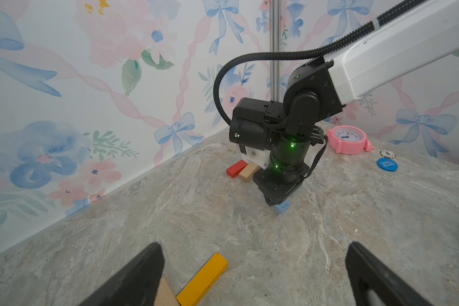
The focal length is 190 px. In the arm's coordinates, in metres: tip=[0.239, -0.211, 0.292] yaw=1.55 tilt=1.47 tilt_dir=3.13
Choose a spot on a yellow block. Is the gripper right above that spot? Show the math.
Yellow block: pixel (201, 283)
Where the gripper would land: below the image
Error right in the image ~ -0.111 m
Error up in the image ~ 0.101 m
Image right, in the arm's axes = (cos(yaw), sin(yaw)) = (cos(1.55), sin(1.55)) = (0.021, 1.000)
Image up, in the arm's axes = (-sin(yaw), cos(yaw)) = (-1.000, 0.021)
Move = error right * image right + error up * image up = -0.111 * (0.021, 1.000) + 0.101 * (-1.000, 0.021) = (-0.103, -0.109) m
New position = tip + move = (0.239, -0.211) + (-0.103, -0.109) = (0.136, -0.320) m
Distance to move = sqrt((-0.103)**2 + (-0.109)**2) = 0.150 m
Lined up (within 0.02 m)? 0.150 >= 0.02, so no
